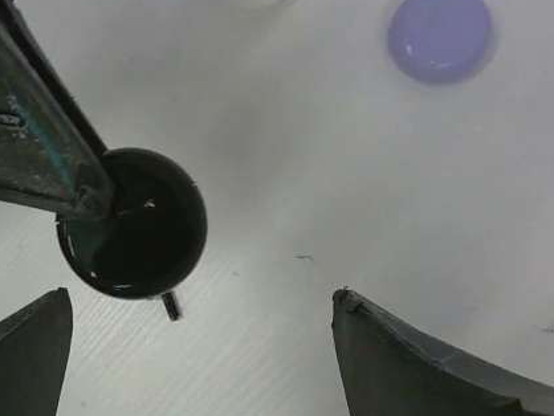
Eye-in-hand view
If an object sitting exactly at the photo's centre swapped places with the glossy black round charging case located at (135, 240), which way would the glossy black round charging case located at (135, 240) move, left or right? right
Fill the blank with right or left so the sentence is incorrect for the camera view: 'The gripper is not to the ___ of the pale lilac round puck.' left
